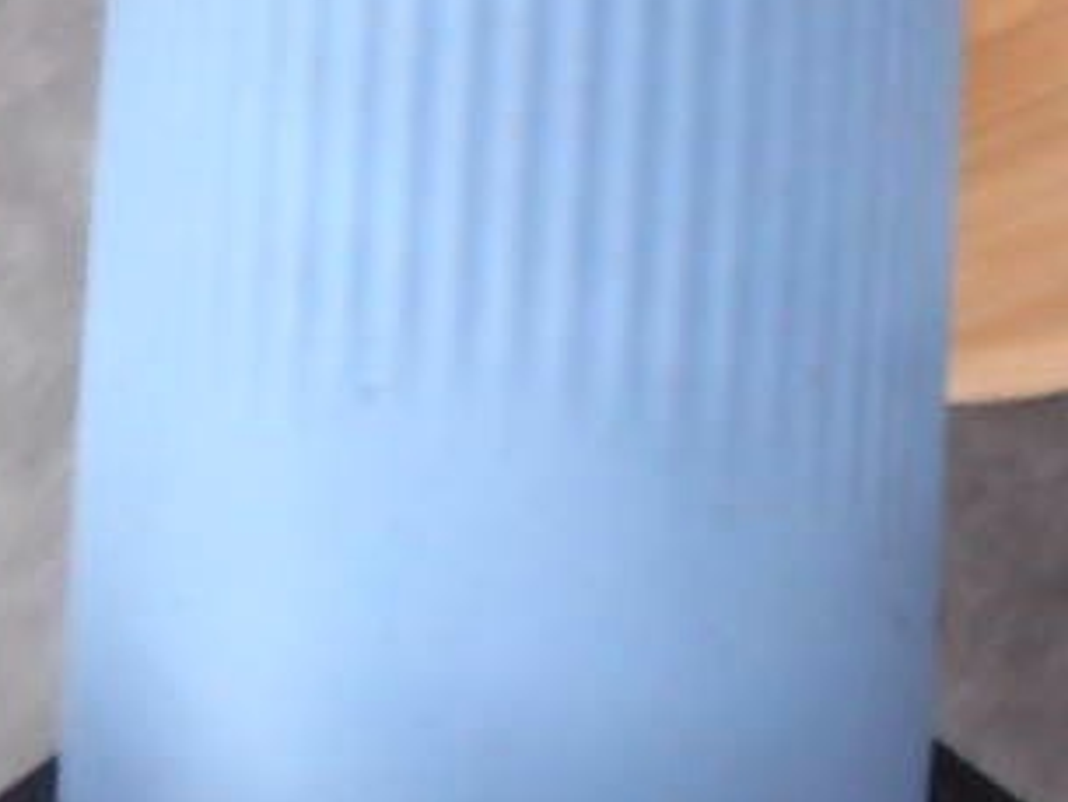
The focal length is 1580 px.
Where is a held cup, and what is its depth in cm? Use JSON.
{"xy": [516, 351], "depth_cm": 8.6}
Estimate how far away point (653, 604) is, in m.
0.084
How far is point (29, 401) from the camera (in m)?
0.340
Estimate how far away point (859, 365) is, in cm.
9.2
